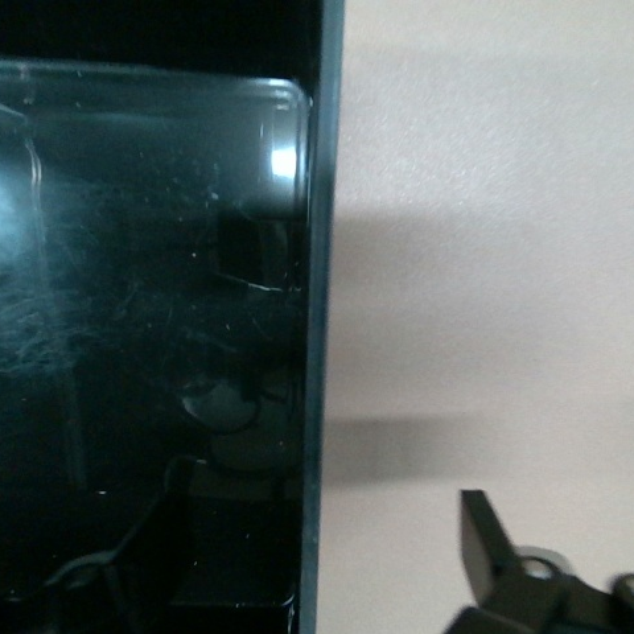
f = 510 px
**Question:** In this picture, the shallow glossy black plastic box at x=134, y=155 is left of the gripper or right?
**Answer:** I'd say left.

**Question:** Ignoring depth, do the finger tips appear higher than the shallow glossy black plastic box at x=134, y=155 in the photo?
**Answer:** No.

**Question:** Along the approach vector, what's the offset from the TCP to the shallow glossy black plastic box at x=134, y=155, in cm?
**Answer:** 2.9 centimetres or so.

